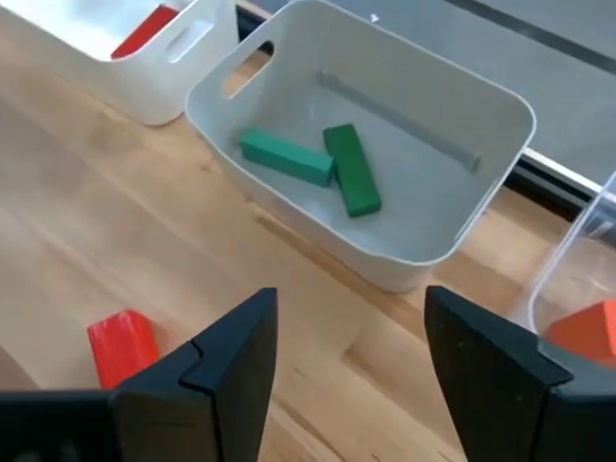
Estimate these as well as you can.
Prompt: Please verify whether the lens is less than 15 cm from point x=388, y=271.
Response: No

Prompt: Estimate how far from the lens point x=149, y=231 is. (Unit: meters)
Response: 0.32 m

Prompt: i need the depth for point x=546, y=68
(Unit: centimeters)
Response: 154 cm

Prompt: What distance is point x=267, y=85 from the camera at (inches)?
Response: 13 in

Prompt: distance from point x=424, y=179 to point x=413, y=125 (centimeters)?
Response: 5 cm

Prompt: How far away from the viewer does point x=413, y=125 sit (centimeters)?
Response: 34 cm

